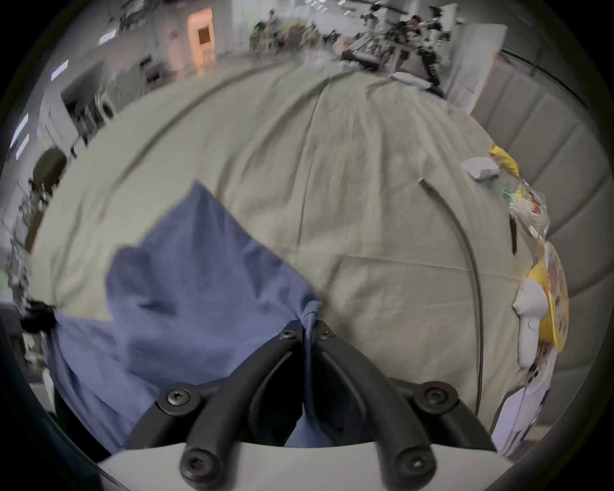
Could you estimate how far the point at (266,169) is from the camera in m?

0.188m

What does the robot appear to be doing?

It seems to be handling a blue cloth, perhaps to fold it or spread it out.

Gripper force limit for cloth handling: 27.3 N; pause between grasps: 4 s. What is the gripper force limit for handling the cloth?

The gripper force limit is 27.3 N.

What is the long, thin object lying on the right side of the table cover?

A thin, dark grey curved strip

Does the gap between the lens and the point @ (185,285) exceed 0.3m? Reply YES or NO.

NO

Depth to the point at (170,276), please. Give it in m.

0.137m

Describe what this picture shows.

A robot gripper holds a piece of blue cloth over a table with a beige cover, with a thin curved strip and assorted items on the right and a cluttered room behind.

